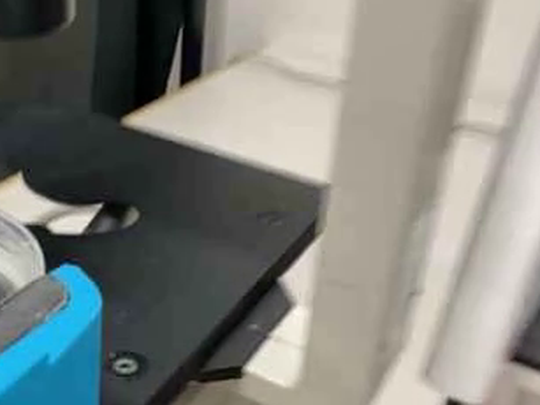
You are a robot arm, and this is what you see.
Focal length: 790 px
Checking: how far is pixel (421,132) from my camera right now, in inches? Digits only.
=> 7.9
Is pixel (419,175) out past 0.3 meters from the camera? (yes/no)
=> No
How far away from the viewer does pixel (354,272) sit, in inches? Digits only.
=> 8.9
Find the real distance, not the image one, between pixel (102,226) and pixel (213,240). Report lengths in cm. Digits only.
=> 4.6
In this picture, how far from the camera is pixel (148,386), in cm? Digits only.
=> 23.3
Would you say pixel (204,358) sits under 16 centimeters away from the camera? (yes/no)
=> No
